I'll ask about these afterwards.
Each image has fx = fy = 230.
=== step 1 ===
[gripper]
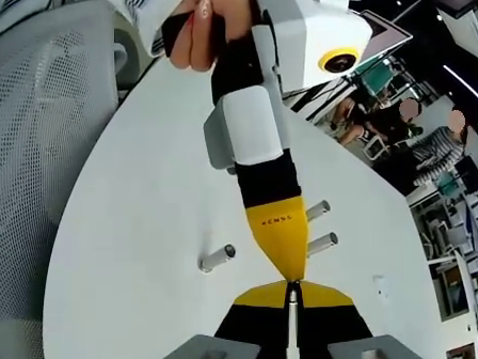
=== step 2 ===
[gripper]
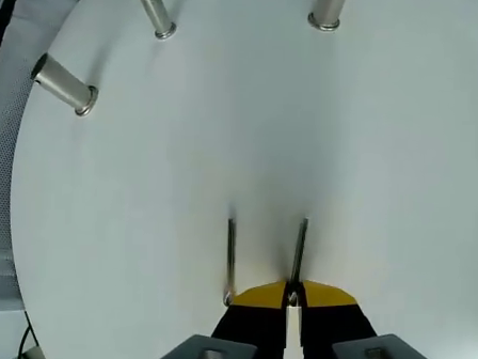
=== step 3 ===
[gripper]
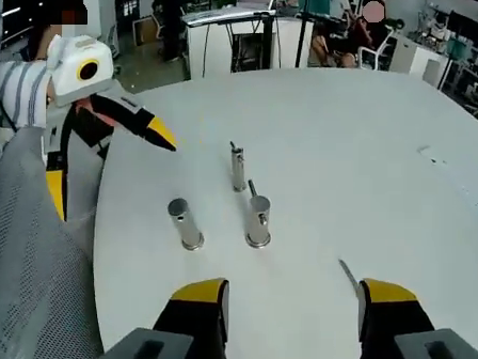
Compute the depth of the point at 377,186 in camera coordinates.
That's 0.29 m.

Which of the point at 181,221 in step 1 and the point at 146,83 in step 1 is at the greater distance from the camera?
That's the point at 146,83 in step 1.

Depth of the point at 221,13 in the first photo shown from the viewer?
Around 0.11 m.

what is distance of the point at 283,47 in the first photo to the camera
The camera is 0.11 m from the point at 283,47 in the first photo.

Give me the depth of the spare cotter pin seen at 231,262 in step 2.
The camera is 0.12 m from the spare cotter pin seen at 231,262 in step 2.

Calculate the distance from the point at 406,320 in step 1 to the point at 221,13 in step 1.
Approximately 0.71 m.

